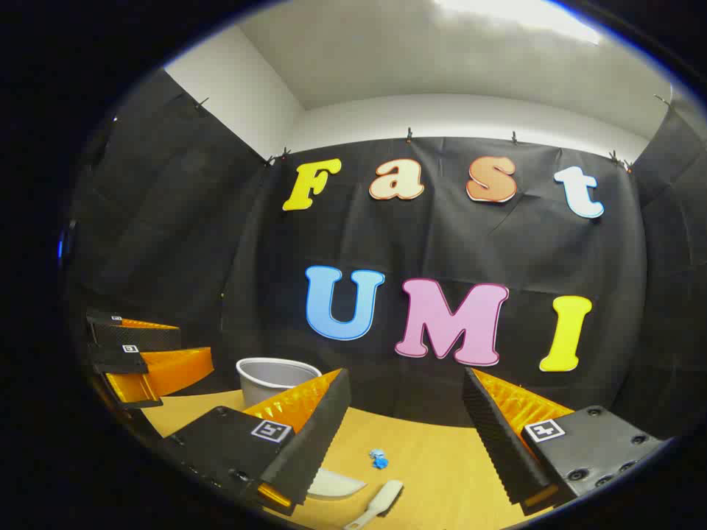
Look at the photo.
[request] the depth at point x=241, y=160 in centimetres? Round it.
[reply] 125
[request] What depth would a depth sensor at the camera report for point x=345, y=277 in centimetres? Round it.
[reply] 86
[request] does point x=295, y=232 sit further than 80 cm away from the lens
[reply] yes
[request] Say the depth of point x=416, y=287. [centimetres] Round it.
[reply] 74
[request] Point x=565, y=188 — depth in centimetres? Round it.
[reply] 58
